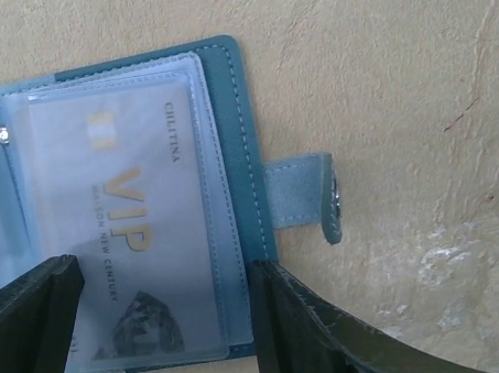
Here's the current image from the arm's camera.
- camera depth of the pale VIP credit card: 15 cm
- required lateral move for the pale VIP credit card: left
